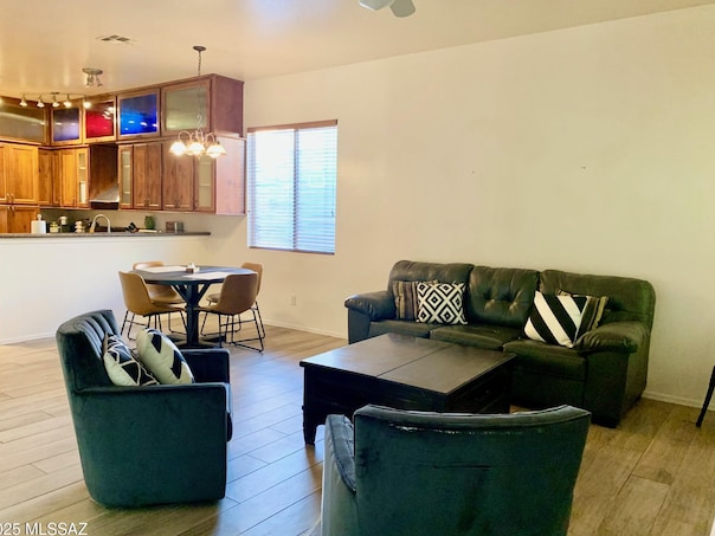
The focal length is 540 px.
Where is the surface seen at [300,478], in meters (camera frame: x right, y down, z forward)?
(-0.29, 1.07, 2.71)

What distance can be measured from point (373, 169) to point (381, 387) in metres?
3.20

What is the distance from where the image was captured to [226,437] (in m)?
2.40

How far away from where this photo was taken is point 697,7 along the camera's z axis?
150 inches

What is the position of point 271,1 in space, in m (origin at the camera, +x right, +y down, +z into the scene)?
(-0.61, -1.90, 3.84)

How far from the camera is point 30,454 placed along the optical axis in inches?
113

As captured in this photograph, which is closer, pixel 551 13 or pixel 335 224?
pixel 551 13

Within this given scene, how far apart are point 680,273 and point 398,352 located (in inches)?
91.3

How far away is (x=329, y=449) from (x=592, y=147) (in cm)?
360

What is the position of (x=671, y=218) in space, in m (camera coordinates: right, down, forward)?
(2.33, -0.37, 4.02)

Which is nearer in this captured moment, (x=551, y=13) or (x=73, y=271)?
(x=551, y=13)

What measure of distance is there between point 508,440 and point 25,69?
6.84 metres

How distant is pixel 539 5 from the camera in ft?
12.5

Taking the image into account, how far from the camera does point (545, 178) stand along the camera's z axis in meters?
4.52

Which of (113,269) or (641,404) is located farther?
(113,269)

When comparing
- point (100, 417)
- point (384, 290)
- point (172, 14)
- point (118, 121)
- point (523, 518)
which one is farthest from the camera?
point (118, 121)

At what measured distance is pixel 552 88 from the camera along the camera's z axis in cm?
443

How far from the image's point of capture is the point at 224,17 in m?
4.19

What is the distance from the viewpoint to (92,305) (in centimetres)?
583

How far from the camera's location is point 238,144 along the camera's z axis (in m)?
6.43

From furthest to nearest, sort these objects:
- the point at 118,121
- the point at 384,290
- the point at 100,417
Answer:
the point at 118,121 → the point at 384,290 → the point at 100,417

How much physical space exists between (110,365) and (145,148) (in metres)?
5.17

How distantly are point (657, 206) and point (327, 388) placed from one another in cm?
289
